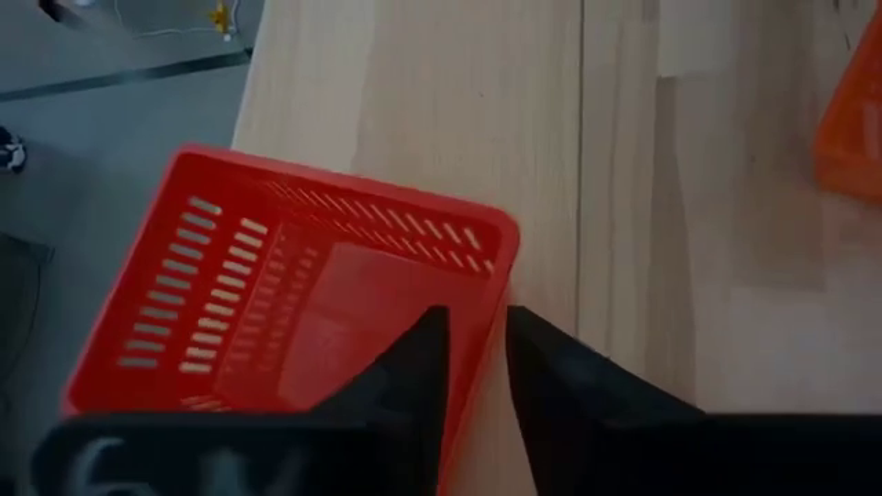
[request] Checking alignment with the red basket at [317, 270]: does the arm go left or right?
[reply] left
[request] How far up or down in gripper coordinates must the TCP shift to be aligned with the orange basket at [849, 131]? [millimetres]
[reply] up 36 millimetres
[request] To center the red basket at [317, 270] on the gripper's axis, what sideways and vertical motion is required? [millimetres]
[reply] left 90 millimetres, down 51 millimetres
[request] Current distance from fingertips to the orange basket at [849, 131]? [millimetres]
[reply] approx. 248 millimetres
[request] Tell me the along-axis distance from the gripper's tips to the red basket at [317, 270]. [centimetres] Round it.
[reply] approx. 16 centimetres
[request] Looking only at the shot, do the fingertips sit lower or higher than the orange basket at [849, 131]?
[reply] lower
